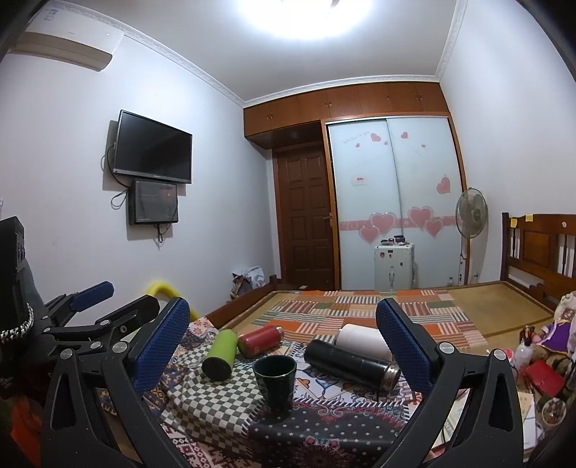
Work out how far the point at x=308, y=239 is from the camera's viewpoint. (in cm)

Approx. 313.0 cm.

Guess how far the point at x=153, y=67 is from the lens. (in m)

Approx. 1.191 m.

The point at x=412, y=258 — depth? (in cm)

Approx. 174.2 cm.

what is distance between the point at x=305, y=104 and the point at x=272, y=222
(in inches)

Approx. 68.3 in.

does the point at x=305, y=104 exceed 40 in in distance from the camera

Yep.

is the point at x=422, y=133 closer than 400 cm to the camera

Yep.

